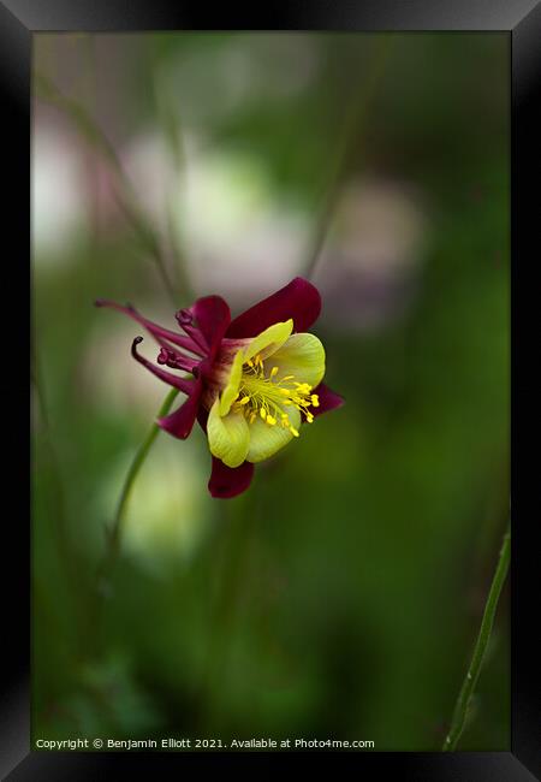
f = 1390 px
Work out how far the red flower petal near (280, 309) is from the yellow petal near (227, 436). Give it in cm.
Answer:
3.7 cm.
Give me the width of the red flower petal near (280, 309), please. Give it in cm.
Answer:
1.1 cm.
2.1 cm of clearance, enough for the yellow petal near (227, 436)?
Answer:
Yes.
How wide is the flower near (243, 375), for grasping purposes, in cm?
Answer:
5.1 cm.
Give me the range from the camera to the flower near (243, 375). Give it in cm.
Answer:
37.6 cm.
